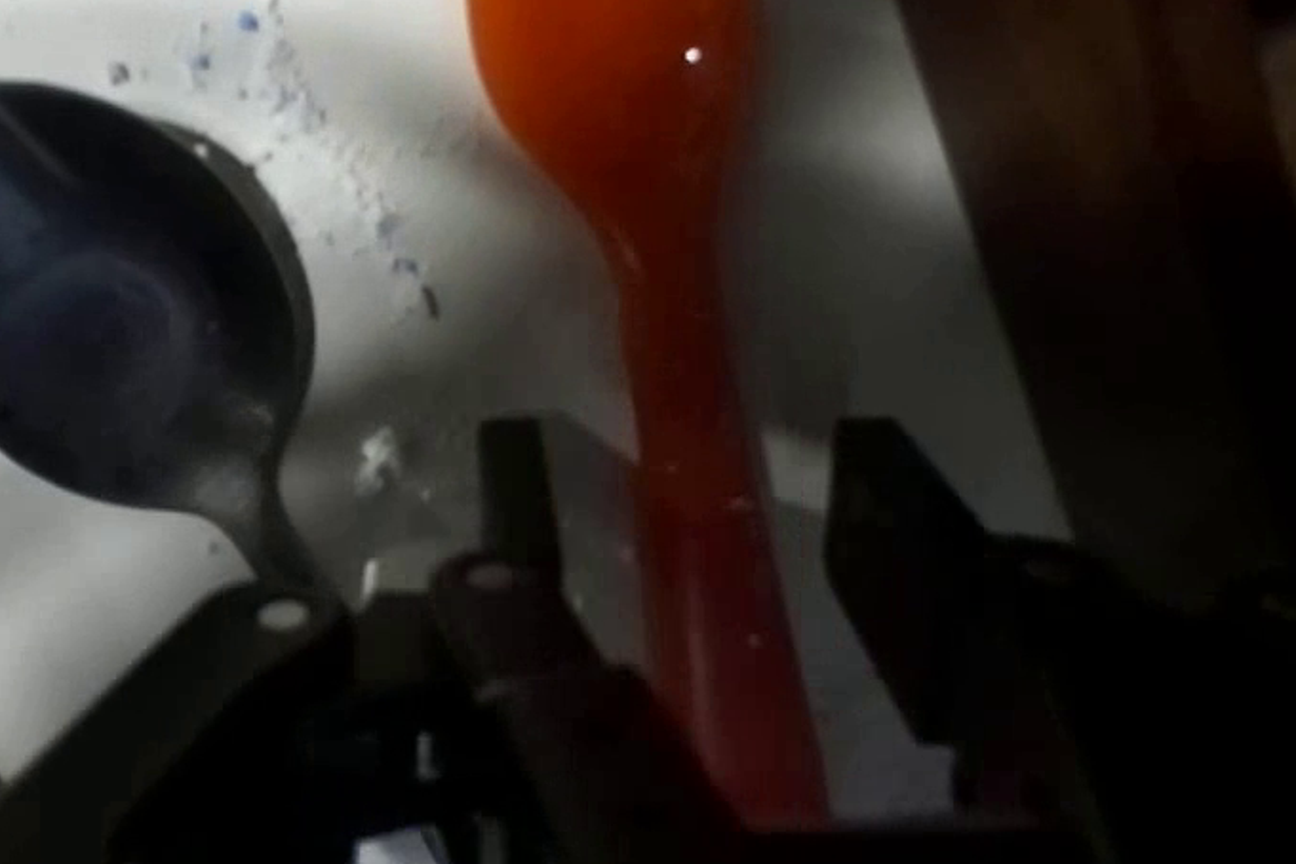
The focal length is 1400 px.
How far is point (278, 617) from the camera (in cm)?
11.7
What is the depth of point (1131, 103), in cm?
12.6
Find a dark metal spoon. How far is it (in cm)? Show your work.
Location: (84, 240)
Edge pixels: (61, 486), (213, 148)
Size in pixels = sqrt((213 - 61)**2 + (486 - 148)**2) = 371 px
Physical size ~ 4.1 cm
Distance from the camera = focal length * physical size / size in pixels = 1400 * 4.1 / 371 = 15.5 cm
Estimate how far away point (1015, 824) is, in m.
0.098
